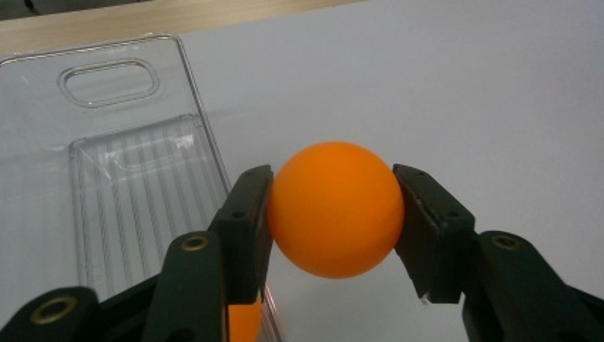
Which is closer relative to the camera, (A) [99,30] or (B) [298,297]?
(B) [298,297]

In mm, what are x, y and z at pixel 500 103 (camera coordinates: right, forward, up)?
(192, 297, 66)

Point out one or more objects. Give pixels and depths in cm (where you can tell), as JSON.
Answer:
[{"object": "orange ball", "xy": [334, 208], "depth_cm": 7.1}, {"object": "clear plastic bin", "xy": [136, 193]}]

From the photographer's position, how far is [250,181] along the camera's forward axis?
0.274ft

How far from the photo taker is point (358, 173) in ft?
0.245

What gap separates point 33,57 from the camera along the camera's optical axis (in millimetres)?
175

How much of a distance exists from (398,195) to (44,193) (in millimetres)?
240

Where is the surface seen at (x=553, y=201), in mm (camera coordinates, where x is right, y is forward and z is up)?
(199, 243, -24)

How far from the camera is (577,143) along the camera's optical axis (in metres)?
0.279

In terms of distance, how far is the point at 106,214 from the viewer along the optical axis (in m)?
0.206

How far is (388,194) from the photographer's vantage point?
7.4 cm

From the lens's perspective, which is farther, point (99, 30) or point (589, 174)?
point (99, 30)

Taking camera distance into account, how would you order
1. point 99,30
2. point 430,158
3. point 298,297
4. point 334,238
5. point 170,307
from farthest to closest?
1. point 99,30
2. point 430,158
3. point 298,297
4. point 334,238
5. point 170,307

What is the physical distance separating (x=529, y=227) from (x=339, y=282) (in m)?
0.152

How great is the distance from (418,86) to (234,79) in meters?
0.175

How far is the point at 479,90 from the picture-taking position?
0.994 feet

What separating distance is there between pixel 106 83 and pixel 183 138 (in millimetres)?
63

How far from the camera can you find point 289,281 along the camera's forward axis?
0.637 feet
